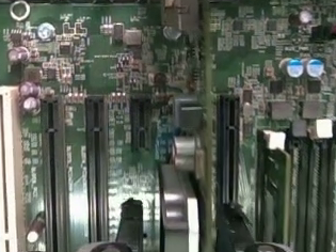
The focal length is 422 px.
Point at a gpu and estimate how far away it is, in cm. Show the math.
Pixel: (180, 235)
Edge pixels: (163, 249), (199, 248)
Size in the image = √((199 - 163)² + (249 - 248)²) = 36 px
Physical size ≈ 1.1 cm
Depth = focal length × physical size / size in the image = 422 × 1.1 / 36 = 12.9 cm
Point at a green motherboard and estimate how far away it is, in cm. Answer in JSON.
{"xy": [96, 69], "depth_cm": 19.6}
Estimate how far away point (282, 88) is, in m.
0.199
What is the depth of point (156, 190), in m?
0.201
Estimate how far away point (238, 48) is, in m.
0.197
